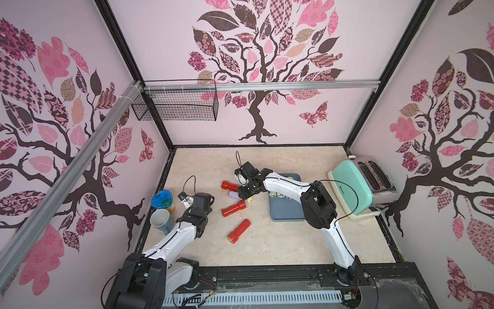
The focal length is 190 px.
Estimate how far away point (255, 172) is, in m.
0.79
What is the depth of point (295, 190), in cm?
60.5
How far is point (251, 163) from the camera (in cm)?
114.4
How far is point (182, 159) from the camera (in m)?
1.17
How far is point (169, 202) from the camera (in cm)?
86.8
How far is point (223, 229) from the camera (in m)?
0.89
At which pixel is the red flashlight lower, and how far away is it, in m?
(232, 238), 0.822 m
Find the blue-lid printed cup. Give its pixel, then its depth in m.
(162, 198), 0.879 m
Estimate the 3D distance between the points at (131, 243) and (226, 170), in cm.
57.5
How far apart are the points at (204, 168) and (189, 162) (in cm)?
11.0
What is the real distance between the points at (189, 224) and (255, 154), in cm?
69.0
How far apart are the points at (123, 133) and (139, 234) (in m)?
0.49
